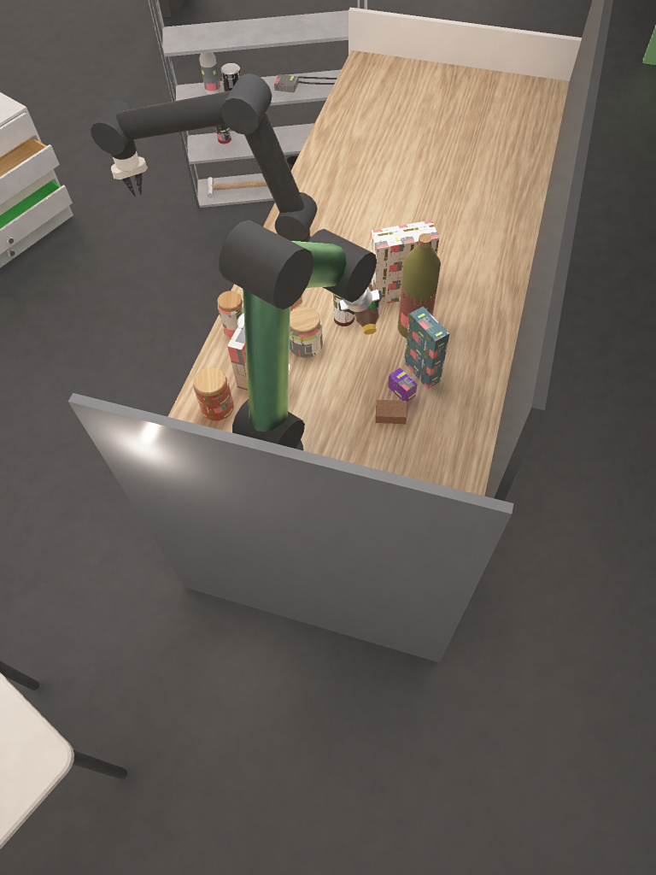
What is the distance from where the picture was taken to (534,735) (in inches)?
75.12

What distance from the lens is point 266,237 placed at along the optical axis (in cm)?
111.2

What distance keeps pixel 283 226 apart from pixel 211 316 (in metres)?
0.991

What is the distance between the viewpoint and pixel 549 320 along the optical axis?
1115 mm

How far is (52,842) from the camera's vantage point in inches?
71.04

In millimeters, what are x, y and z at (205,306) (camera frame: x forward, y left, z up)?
(2770, 499, 534)

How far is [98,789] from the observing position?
1.866 m

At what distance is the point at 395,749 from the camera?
1898 millimetres

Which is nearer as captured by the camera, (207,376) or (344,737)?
(207,376)

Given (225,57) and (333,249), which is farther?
(225,57)

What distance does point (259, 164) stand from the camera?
5.545 feet

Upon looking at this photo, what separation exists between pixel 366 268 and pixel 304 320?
0.348m

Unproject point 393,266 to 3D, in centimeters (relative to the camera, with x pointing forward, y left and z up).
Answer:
(174.6, -16.8, 44.0)

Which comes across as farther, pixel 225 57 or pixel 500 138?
pixel 225 57

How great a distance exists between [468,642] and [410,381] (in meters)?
0.874

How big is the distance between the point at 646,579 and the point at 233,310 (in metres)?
1.511

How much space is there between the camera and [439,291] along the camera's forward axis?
1881 millimetres

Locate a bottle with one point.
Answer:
(418, 281)
